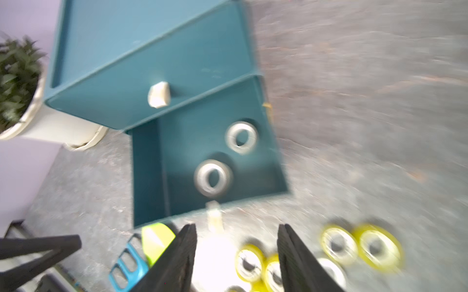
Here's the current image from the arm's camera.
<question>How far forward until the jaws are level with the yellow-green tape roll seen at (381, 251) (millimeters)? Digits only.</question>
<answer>79</answer>
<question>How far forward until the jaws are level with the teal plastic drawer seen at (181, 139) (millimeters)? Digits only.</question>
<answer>174</answer>
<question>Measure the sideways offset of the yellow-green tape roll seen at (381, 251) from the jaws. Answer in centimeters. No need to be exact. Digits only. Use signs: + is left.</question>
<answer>-20</answer>
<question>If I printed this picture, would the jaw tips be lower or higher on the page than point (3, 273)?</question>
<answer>higher</answer>
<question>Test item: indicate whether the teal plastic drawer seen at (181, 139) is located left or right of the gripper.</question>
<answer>left</answer>
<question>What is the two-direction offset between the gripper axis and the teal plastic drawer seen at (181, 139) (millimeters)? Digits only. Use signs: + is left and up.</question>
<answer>[88, -26]</answer>
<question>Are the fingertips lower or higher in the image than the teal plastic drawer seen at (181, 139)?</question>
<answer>lower</answer>
